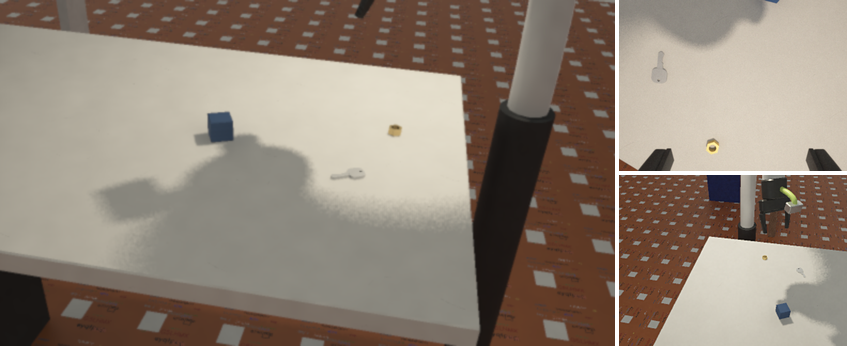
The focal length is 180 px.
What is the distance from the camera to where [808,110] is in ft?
0.999

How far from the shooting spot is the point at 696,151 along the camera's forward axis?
0.307 meters

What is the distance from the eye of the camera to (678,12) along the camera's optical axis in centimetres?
27.6

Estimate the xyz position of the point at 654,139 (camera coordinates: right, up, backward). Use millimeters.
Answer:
(-131, -90, -302)

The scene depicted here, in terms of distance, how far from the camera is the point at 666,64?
0.286 metres

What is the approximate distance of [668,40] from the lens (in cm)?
28.1

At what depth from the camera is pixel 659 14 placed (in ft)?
0.905

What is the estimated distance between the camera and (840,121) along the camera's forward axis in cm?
31.0

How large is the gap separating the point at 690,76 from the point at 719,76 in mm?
46

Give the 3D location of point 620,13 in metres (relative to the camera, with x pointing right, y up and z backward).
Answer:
(-0.169, 0.108, -0.274)

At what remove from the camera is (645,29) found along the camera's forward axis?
278mm

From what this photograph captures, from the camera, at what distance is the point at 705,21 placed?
0.916ft

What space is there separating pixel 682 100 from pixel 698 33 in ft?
0.367

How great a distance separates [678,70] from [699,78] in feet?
0.118

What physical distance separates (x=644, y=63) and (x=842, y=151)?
377 mm

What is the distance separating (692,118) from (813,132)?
214 mm

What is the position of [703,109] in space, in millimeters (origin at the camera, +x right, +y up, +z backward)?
(-49, -41, -298)

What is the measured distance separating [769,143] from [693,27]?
23.3 cm
